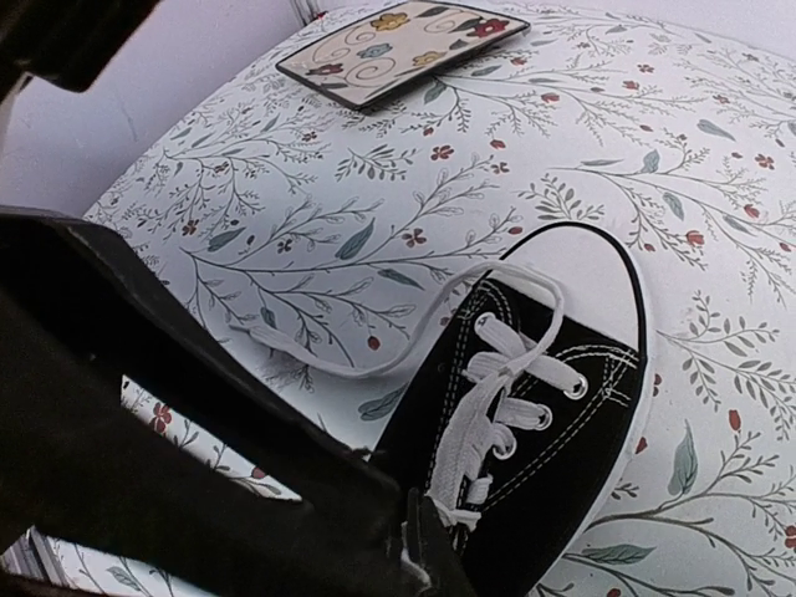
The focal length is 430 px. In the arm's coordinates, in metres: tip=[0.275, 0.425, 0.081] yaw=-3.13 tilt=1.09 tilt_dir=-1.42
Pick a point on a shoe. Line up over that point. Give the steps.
Shoe: pixel (515, 425)
Spot straight below the gripper: (405, 513)
Gap right in the image ≈ 0.029 m
Gap up in the image ≈ 0.032 m
Image right, in the arm's axes = (cos(yaw), sin(yaw)) = (cos(-3.13), sin(-3.13)) = (-1.000, -0.012)
Image up, in the arm's axes = (-sin(yaw), cos(yaw)) = (0.012, -1.000)
Move = gap right * image right + gap up * image up = 0.029 * (-1.000, -0.012) + 0.032 * (0.012, -1.000) = (-0.029, -0.032) m
Goal = tip + move = (0.275, 0.425) + (-0.029, -0.032) = (0.246, 0.393) m
Length of the move = sqrt((-0.029)^2 + (-0.032)^2) = 0.043 m
Lined up already (within 0.02 m)? 0.043 >= 0.02, so no
